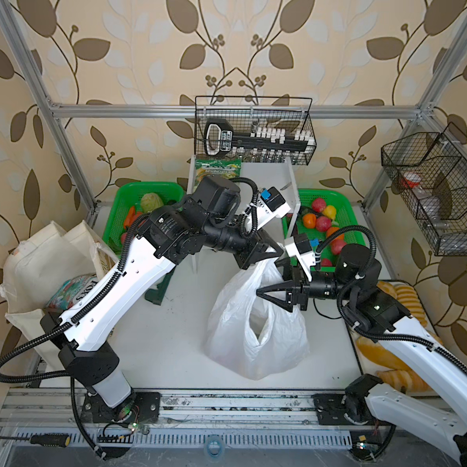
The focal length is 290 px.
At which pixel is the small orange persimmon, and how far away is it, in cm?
(309, 220), 110.3 cm
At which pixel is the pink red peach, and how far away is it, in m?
(324, 224), 1.082 m
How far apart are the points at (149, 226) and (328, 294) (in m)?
0.378
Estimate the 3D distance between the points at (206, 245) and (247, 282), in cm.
13.8
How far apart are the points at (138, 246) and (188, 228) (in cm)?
8.0
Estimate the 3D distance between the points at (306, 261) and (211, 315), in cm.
32.4
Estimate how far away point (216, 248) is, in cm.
51.8
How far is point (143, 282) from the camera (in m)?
0.429
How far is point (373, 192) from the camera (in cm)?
118.5
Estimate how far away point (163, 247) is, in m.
0.418
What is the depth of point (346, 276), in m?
0.535
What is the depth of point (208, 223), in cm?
48.7
